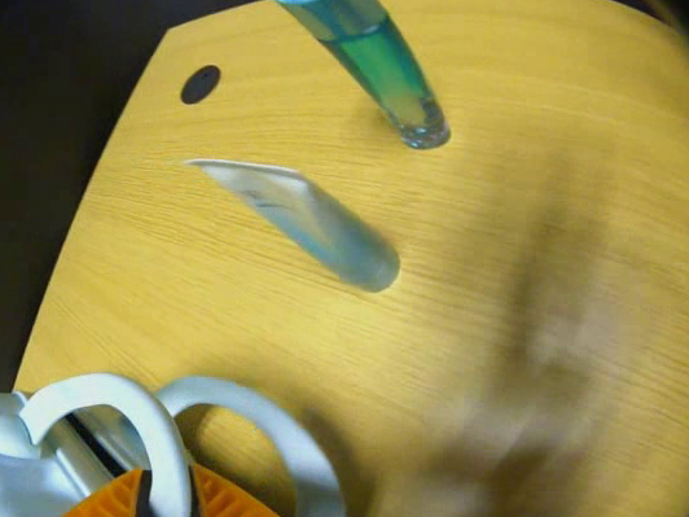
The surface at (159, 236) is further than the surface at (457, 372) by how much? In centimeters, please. 11.6 cm.
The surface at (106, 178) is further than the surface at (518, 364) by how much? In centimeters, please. 18.0 cm.
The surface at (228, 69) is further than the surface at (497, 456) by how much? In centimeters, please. 17.6 cm.
